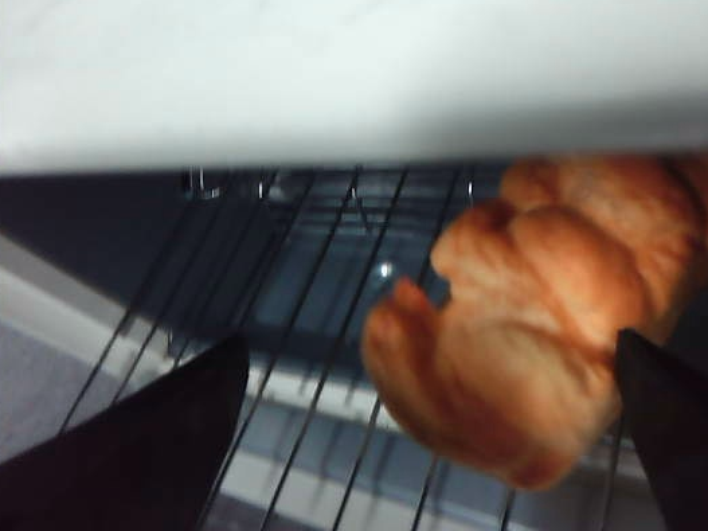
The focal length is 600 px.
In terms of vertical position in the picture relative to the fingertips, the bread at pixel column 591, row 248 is further up.
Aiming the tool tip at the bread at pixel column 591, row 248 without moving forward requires 0.03 meters to the right and 0.02 meters up.
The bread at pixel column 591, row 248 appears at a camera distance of 0.13 meters.
